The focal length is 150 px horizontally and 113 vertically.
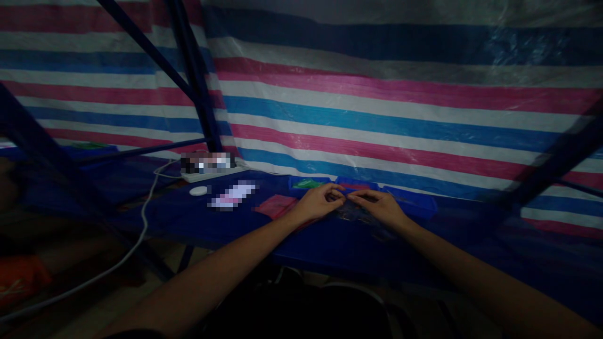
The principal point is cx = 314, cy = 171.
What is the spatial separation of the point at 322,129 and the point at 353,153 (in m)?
0.169

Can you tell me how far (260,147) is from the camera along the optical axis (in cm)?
66.2

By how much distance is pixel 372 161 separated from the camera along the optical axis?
1.993ft

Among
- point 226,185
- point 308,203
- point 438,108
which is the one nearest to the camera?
point 308,203

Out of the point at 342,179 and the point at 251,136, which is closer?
the point at 342,179

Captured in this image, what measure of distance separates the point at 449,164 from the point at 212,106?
0.902 metres

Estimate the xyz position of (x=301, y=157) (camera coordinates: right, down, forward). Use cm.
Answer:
(-5.3, -7.6, 61.2)

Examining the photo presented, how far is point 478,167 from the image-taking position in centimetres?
52.6

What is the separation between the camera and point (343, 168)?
0.624 metres

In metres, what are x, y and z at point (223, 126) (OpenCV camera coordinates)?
(-0.359, -0.233, 0.604)

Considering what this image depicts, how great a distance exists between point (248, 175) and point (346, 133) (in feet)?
1.646

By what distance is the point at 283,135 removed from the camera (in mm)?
569

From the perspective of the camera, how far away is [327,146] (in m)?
0.592

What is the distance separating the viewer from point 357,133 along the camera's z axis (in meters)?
0.567

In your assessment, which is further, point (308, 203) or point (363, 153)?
point (363, 153)

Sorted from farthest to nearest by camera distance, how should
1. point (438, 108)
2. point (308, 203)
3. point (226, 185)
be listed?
point (226, 185) > point (438, 108) > point (308, 203)

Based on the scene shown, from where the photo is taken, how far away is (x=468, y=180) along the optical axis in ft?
1.811

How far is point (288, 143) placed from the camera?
58.5 centimetres

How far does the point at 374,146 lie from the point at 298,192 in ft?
1.184

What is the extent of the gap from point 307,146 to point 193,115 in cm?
48.0

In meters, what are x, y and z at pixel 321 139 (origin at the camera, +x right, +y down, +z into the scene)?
(0.026, -0.161, 0.581)

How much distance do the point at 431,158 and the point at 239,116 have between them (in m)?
0.759

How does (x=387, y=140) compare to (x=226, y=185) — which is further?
(x=226, y=185)
